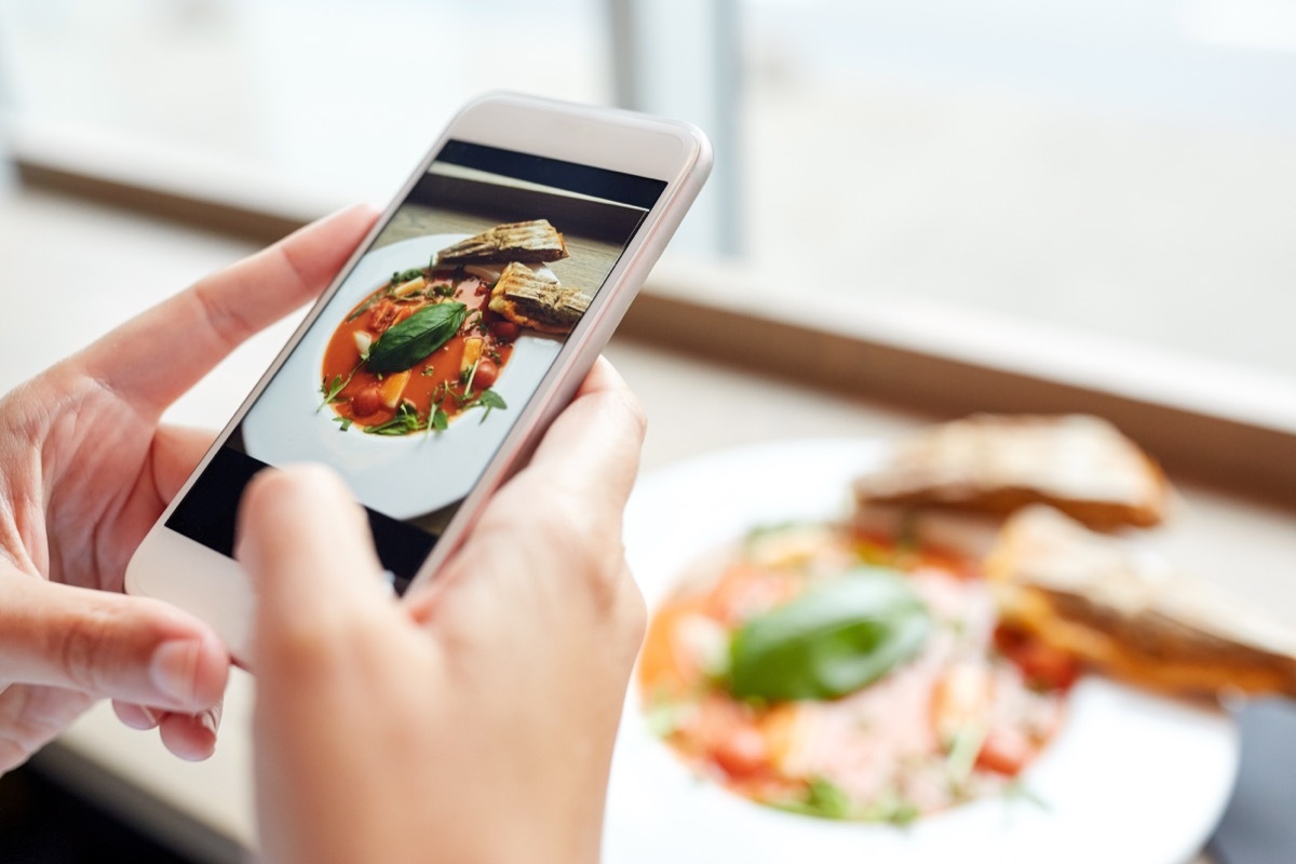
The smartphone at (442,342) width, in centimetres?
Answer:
6.4 cm
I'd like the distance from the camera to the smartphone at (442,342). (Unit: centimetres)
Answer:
36.1 cm
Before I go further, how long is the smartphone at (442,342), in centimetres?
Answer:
14.1 cm
